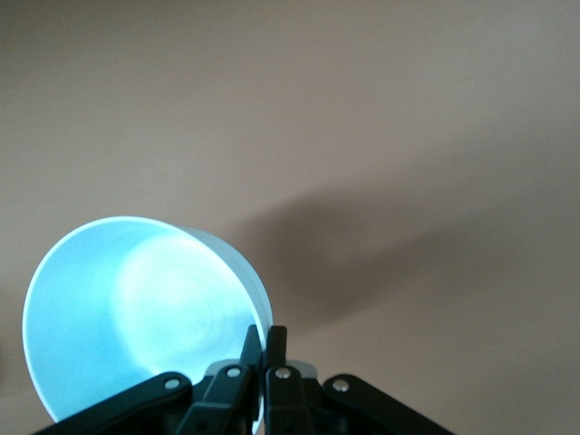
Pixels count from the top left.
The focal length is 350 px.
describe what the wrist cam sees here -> A pale blue, round-mouthed container sits at the lower left, with black gripper parts at its rim along the bottom edge. Behind it is a plain beige-grey surface with a soft dark shadow to the right of the container.
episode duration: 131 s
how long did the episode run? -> 131 s
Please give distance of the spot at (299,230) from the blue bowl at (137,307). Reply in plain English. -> I get 17.4 cm.
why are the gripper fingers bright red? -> They aren't red, the gripper fingers are black.
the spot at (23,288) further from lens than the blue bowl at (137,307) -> Yes
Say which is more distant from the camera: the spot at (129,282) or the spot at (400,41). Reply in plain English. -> Looks like the spot at (400,41).
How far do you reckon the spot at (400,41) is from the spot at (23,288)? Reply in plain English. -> Approximately 43.3 cm.
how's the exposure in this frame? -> It's uneven, with a washed-out bright patch inside the container and a fairly dim background.
